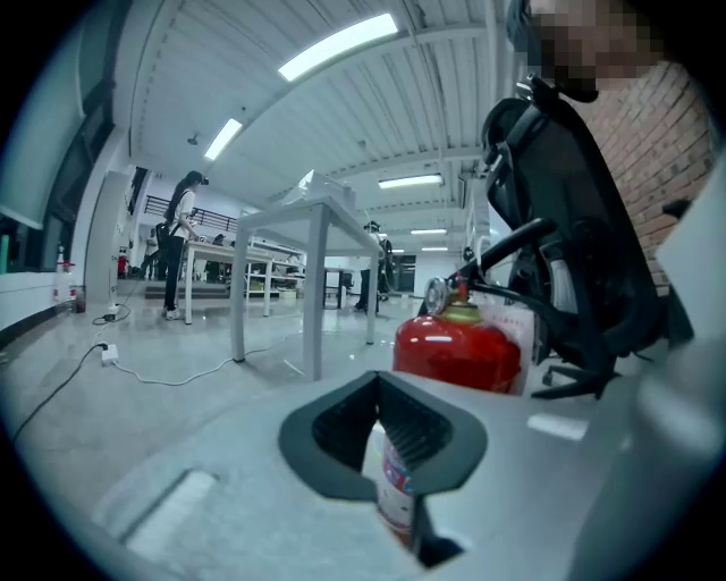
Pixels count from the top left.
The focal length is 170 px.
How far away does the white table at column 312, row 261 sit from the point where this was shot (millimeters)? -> 577 mm
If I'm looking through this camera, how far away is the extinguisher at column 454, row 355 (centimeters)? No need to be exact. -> 12 cm
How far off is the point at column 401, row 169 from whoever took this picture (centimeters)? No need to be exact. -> 298 cm
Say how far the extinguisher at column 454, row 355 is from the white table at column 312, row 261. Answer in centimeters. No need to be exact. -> 55 cm
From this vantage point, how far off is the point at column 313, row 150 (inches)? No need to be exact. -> 101 in
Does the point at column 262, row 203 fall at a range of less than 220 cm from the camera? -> No
